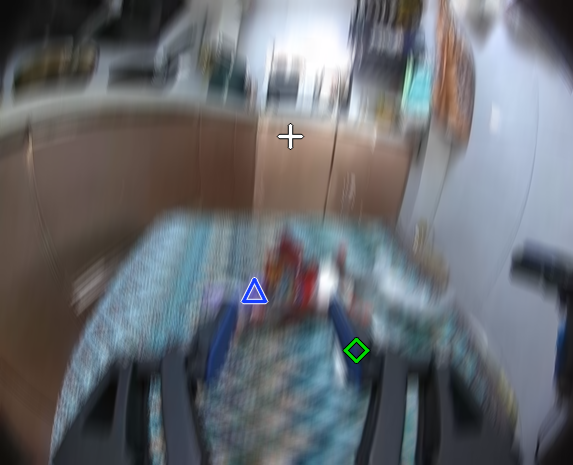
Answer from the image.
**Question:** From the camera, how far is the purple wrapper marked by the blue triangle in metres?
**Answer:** ~0.270m.

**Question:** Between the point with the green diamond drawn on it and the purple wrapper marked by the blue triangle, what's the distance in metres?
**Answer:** ~0.210m.

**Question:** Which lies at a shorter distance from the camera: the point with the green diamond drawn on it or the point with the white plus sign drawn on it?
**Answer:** The point with the green diamond drawn on it.

